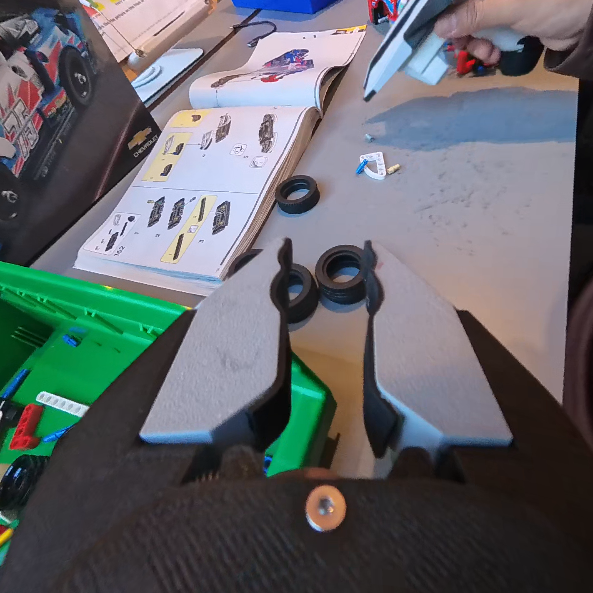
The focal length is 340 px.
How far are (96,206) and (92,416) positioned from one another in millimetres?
436

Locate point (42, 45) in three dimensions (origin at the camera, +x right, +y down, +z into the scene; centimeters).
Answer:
(-25.1, -25.4, 34.7)

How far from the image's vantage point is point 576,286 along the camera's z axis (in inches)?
10.87

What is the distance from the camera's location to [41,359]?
1.039ft

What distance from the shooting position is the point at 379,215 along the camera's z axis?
29.4 centimetres

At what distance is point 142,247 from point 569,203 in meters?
0.385

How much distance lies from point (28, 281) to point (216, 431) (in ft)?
0.701

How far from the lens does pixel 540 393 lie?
0.068m

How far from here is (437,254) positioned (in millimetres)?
254

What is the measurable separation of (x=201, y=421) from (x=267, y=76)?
18.27 inches

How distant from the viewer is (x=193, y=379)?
78 mm

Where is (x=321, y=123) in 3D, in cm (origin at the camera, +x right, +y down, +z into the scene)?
(3.4, -21.5, 39.7)

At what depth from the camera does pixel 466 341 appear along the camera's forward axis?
0.265ft

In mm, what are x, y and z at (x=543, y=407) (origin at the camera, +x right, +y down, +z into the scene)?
(51, 22, 65)

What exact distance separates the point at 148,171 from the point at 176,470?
1.381ft

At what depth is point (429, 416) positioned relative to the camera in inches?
2.60

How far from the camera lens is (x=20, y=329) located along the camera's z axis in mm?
312

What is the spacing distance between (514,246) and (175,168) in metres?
0.358
